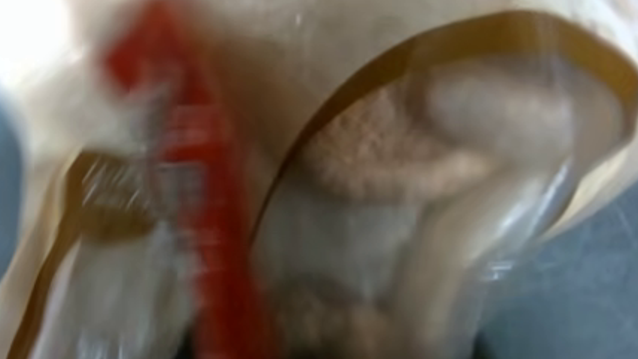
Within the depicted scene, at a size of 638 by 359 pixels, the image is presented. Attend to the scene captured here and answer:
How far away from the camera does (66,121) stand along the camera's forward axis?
0.317 ft

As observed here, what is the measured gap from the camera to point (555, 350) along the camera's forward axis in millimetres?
96

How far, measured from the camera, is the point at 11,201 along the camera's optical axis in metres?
0.103

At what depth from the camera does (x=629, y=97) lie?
85 mm

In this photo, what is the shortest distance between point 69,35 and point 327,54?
52 millimetres

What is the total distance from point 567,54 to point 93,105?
0.089 meters

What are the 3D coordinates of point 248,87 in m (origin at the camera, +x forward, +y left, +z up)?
(0.091, 0.013, 0.017)

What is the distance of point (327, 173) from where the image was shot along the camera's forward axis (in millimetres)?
88

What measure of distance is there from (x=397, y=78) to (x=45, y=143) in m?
0.071

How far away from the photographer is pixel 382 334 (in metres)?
0.083

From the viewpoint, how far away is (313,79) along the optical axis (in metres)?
0.090

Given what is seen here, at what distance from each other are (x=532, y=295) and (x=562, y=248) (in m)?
0.011

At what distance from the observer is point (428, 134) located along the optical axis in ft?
0.283

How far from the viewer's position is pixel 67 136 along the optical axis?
9.7 centimetres

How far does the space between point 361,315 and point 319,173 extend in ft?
0.085

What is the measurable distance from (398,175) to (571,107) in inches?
1.28

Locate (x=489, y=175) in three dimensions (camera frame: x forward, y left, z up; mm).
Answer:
(85, -30, 1)

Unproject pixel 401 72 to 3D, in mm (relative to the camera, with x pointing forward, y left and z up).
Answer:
(88, -15, 20)
